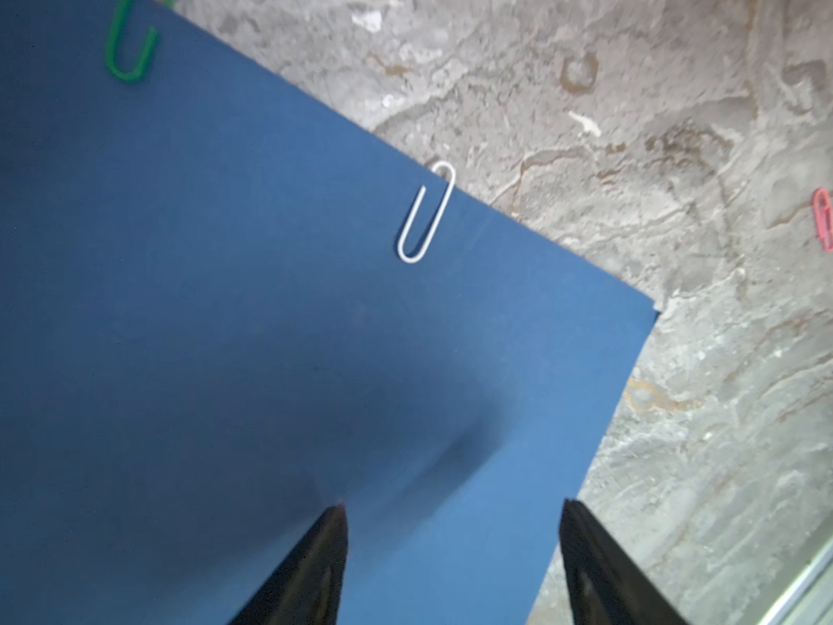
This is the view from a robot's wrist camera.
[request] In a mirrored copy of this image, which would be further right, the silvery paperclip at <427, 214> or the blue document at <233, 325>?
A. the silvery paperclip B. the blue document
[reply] B. the blue document
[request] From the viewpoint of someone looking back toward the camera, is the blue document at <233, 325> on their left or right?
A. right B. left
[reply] A. right
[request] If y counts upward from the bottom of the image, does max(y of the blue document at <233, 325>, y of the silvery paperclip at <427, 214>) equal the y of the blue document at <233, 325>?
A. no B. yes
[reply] A. no
